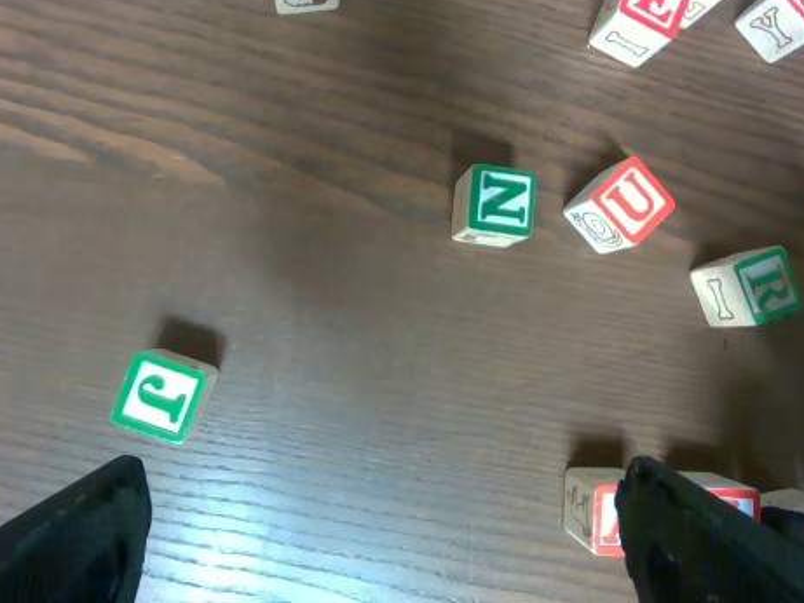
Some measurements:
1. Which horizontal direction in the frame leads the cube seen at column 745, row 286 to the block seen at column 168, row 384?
Left
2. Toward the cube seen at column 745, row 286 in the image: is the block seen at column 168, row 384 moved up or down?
Up
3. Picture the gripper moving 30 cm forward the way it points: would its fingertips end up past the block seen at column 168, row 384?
Yes
